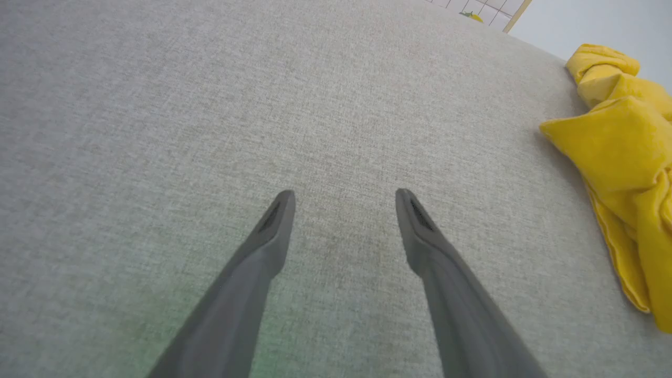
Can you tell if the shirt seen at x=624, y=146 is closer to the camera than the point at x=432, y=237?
no

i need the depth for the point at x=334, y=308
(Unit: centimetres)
approx. 9.8 centimetres

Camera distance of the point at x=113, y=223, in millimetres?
approx. 92 millimetres

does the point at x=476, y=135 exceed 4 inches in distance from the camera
yes

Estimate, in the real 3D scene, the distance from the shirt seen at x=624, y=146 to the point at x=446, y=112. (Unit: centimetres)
approx. 9.9 centimetres

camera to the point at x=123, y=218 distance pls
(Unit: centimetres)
approx. 9.4 centimetres

